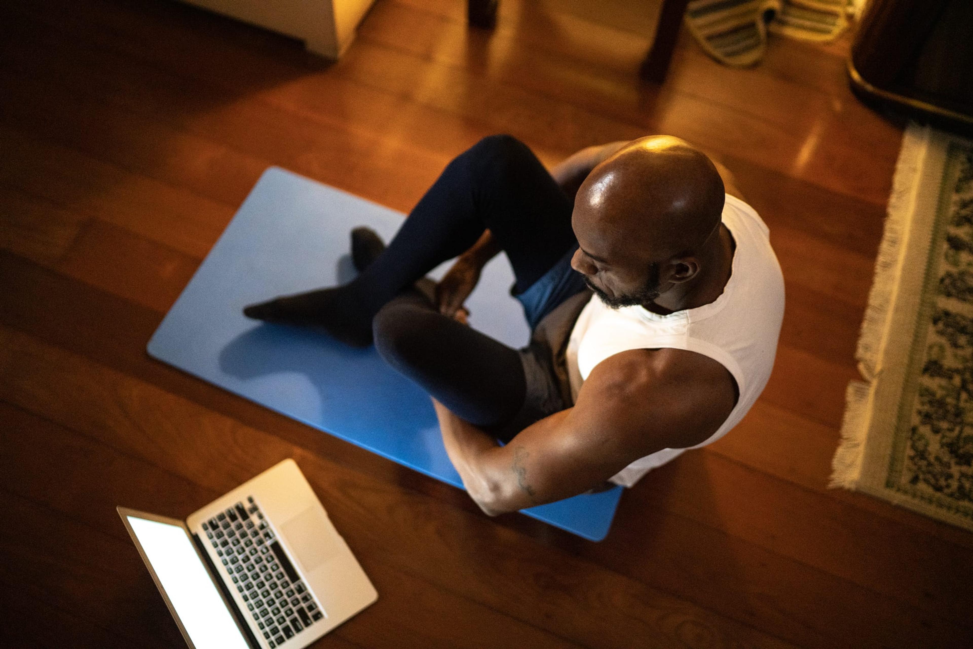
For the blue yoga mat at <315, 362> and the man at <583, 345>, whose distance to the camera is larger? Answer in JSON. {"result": "blue yoga mat"}
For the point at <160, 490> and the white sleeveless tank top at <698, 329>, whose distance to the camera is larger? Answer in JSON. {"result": "point at <160, 490>"}
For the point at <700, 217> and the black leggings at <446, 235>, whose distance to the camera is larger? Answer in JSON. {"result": "black leggings at <446, 235>"}
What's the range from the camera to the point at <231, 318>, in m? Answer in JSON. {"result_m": 2.278}
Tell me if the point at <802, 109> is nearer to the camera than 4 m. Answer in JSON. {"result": true}
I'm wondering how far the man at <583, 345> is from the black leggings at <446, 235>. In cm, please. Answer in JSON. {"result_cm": 38.7}
